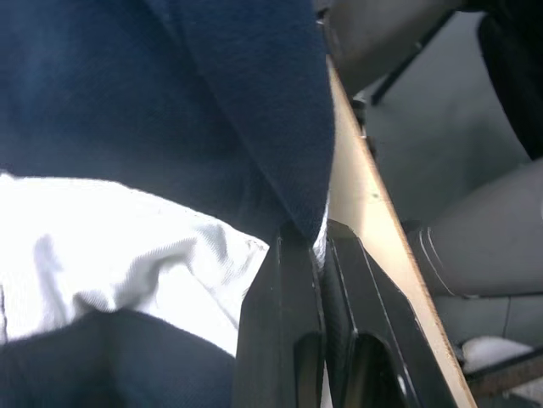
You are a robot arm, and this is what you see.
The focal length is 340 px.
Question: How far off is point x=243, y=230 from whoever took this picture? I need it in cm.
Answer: approximately 11.0 centimeters

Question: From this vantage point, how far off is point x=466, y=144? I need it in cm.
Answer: approximately 85.5 centimeters

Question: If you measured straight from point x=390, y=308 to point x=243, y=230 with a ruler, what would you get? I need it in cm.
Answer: approximately 5.7 centimeters

